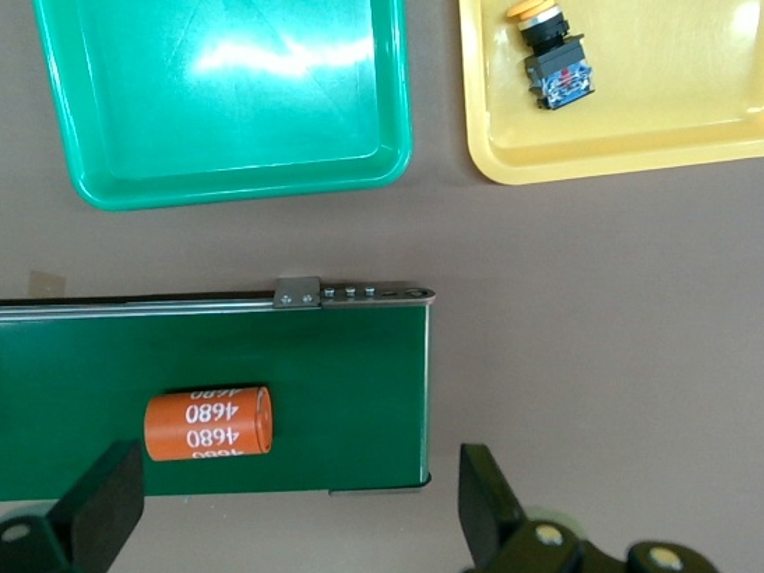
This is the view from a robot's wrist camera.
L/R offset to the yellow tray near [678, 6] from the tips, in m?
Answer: 0.262 m to the right
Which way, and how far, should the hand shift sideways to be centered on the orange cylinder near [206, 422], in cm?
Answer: 8.1 cm to the left
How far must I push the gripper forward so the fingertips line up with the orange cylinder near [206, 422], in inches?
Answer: around 8.0 in
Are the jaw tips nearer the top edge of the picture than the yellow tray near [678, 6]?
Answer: no
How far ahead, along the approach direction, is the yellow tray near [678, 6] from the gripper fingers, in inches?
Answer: around 10.1 in
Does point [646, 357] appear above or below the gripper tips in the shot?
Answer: above
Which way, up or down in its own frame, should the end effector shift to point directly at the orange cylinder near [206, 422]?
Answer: down
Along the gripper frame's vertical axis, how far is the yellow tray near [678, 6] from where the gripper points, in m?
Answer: 0.219 m up
